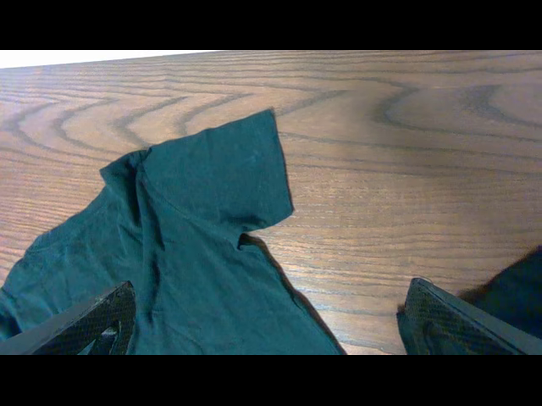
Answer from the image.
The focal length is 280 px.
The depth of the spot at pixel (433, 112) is 11.3 inches.
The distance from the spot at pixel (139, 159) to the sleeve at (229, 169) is 5.0 inches.
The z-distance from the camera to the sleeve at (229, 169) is 13.0 inches.
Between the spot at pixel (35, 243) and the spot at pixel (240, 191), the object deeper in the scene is the spot at pixel (35, 243).
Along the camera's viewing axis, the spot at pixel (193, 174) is 13.3 inches out.
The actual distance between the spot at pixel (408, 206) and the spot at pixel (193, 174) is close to 9.6 inches.
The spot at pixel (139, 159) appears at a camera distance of 14.1 inches.
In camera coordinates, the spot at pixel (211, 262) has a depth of 12.5 inches.
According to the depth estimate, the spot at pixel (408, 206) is 10.9 inches from the camera.
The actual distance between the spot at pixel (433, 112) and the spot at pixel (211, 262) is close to 11.4 inches.
